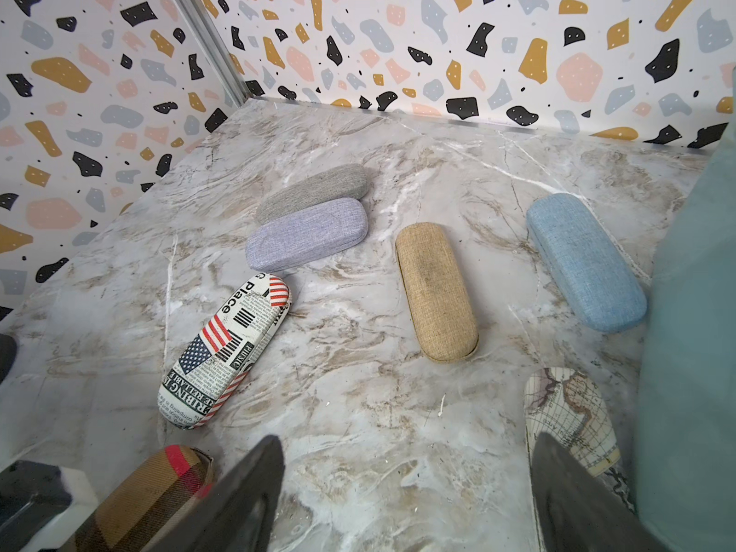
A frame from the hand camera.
What gripper opening do I need for the newspaper-print case at <226, 349>? Roughly is fine. Write numbers in words. six centimetres
quick check: the teal tub or the map-print case at <570, 415> closer to cam? the teal tub
Give me the depth of the newspaper-print case at <226, 349>. Roughly is fine. Write numbers in words. thirty-two centimetres
